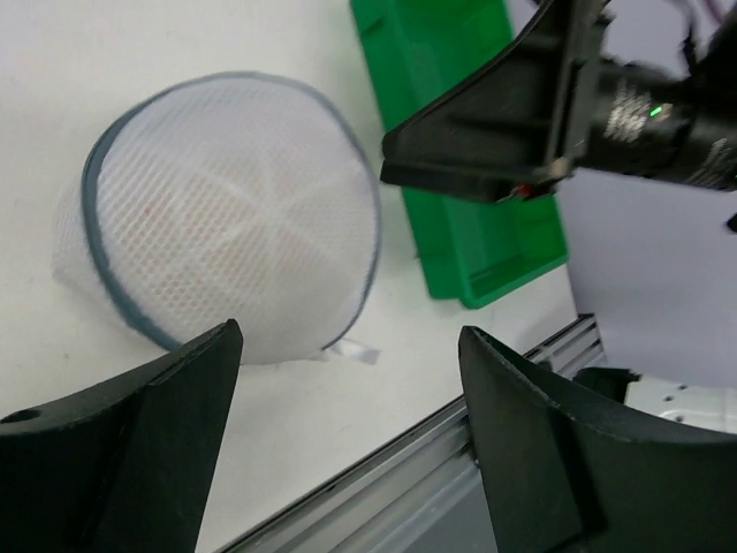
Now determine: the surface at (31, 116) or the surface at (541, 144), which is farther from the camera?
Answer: the surface at (31, 116)
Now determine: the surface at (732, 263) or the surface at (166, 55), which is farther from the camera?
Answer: the surface at (732, 263)
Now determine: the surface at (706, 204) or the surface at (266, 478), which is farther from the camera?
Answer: the surface at (706, 204)
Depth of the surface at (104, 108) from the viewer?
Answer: around 31.1 centimeters
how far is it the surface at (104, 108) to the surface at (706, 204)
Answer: around 72.7 centimeters
